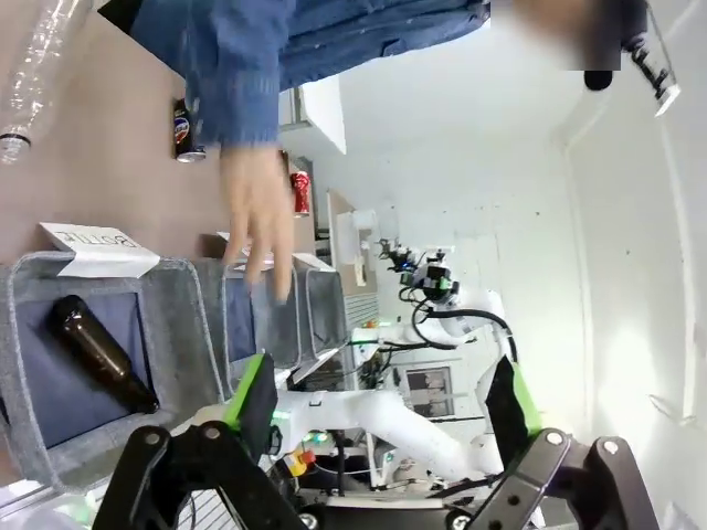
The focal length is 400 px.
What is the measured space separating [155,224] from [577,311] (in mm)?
3484

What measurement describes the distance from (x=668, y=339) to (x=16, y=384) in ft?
8.61

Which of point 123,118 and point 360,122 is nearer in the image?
point 123,118

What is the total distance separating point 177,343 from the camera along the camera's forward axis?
1.734ft

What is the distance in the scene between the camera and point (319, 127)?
5.032 ft

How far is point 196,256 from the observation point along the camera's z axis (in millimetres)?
674

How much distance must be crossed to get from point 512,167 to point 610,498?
12.243 feet

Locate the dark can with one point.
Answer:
(188, 134)

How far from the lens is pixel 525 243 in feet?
10.96

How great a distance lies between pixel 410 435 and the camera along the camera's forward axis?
961mm

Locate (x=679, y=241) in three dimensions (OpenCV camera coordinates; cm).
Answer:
(165.4, -15.0, 155.2)

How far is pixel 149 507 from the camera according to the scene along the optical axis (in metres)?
0.08

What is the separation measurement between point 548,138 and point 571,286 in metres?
1.38

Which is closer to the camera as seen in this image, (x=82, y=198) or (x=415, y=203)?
(x=82, y=198)

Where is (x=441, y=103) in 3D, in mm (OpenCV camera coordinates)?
(726, -1394, 3088)

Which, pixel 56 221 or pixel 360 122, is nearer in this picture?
pixel 56 221

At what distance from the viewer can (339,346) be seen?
1.13 metres

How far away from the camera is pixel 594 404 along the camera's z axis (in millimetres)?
2915
